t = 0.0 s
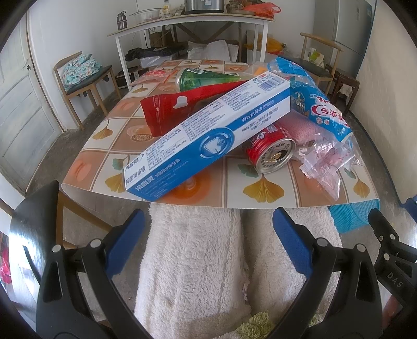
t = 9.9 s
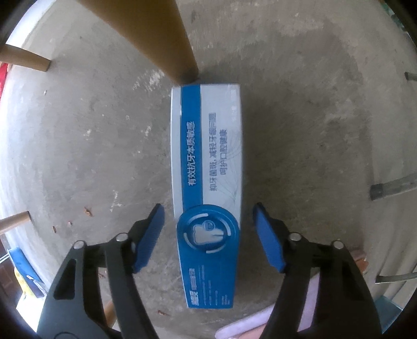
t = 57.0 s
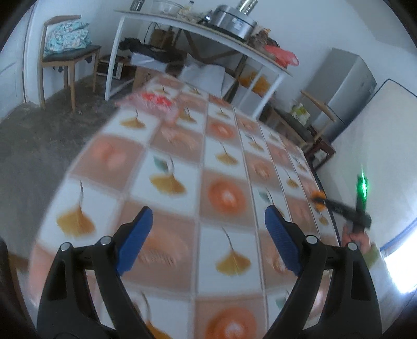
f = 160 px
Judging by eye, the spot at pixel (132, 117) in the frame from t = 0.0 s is 12.2 inches from the camera.
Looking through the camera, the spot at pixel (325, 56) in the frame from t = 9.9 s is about 4.1 inches away.
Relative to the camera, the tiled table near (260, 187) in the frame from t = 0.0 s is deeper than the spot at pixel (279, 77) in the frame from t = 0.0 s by 2.3 inches.
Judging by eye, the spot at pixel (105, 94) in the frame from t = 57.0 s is 41.8 inches from the camera.
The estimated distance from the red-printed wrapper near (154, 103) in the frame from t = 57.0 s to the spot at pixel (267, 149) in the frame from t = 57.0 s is 12.4 inches.
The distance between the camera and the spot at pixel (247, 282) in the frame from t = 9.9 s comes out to 5.4 inches.
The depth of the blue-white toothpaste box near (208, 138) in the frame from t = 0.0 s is 5.8 inches.
